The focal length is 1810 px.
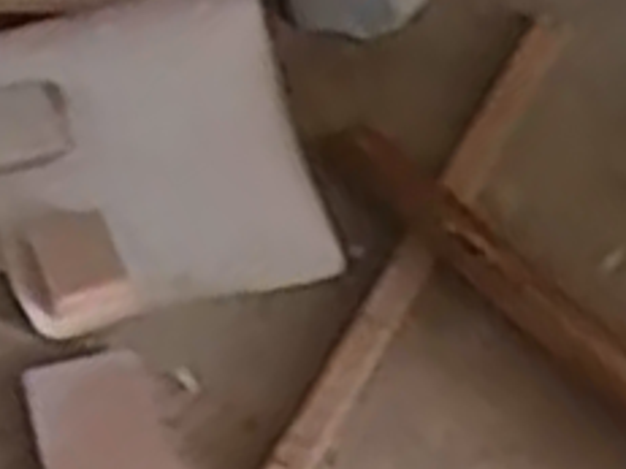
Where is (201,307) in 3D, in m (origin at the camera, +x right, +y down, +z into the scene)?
(-0.058, 0.038, 0.938)

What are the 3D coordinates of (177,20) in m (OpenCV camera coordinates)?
(-0.075, -0.119, 1.010)

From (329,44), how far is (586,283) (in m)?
0.214

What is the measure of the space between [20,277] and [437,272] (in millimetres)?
221

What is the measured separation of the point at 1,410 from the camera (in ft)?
2.966

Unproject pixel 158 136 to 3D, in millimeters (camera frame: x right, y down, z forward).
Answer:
(-84, -53, 980)

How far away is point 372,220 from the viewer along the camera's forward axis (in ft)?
3.186

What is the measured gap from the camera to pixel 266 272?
0.945 meters

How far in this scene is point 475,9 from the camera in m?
1.089

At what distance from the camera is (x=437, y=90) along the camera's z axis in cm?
103.3

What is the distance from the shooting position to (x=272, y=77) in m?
1.002

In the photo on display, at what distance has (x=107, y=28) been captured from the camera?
1013 mm

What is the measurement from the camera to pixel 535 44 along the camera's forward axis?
1063mm

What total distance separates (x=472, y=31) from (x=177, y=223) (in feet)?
0.765

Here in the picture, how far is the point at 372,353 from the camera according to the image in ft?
3.022
